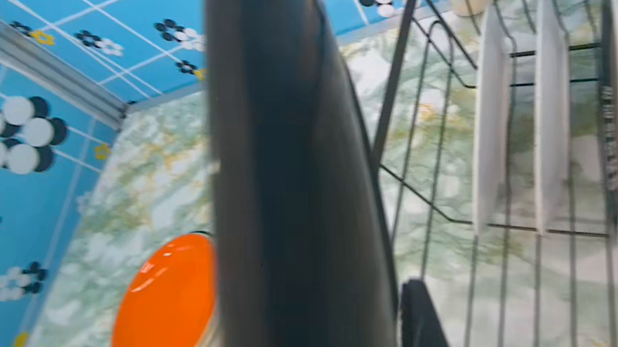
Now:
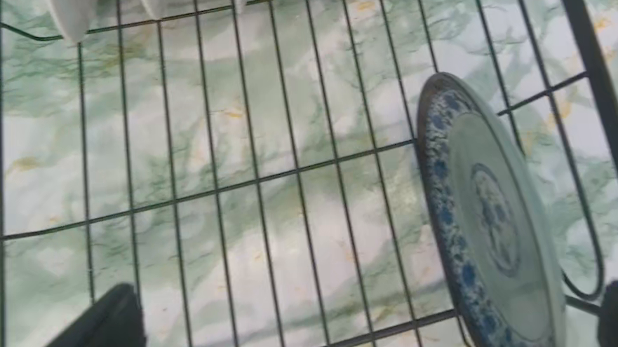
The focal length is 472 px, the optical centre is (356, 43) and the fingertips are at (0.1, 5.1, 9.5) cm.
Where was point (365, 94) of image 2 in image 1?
out of view
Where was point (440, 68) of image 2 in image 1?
out of view
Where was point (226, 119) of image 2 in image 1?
[589, 346]
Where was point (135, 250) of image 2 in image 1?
out of view
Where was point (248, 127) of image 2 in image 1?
out of view
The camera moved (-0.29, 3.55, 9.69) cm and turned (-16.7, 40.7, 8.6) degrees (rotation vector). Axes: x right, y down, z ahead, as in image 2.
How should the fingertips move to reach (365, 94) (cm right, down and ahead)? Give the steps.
Same point in image 1: out of view, so can't triangulate
Depth by eye ~ 34.3 cm
Right of the camera ~ 0.7 cm
Down from the camera ~ 3.5 cm
Offset = (right, down, depth) - fingertips = (0.7, 3.5, 34.3) - (0.1, 5.1, 9.5) = (0.6, -1.6, 24.8) cm
Between the fingers? no
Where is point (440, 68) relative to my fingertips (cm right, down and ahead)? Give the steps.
Same point in image 1: out of view, so can't triangulate
Depth by eye ~ 35.1 cm
Right of the camera = (x - centre x) * depth / focal length = (440 - 356) * 35.1 / 472 = 6.2 cm
Down from the camera = (y - centre y) * depth / focal length = (68 - 43) * 35.1 / 472 = 1.9 cm
Offset = (right, down, depth) - fingertips = (6.2, 1.9, 35.1) - (0.1, 5.1, 9.5) = (6.1, -3.2, 25.6) cm
Between the fingers? no
